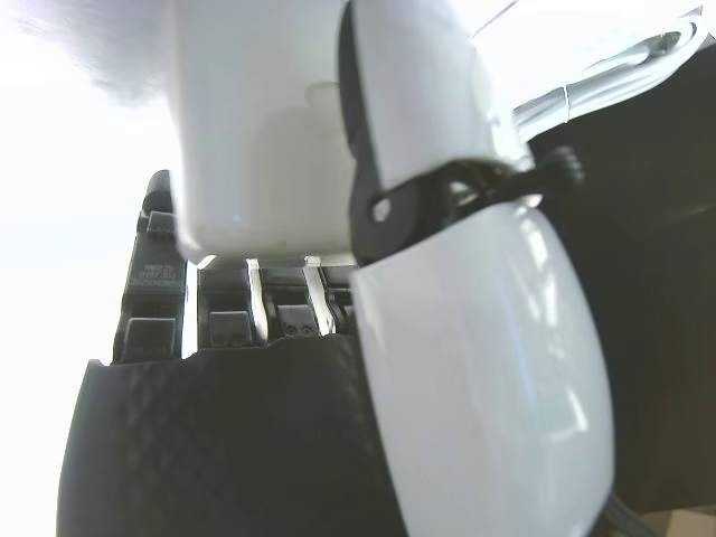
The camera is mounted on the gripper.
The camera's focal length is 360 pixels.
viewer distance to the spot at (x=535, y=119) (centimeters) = 28.0
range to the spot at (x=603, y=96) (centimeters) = 27.7
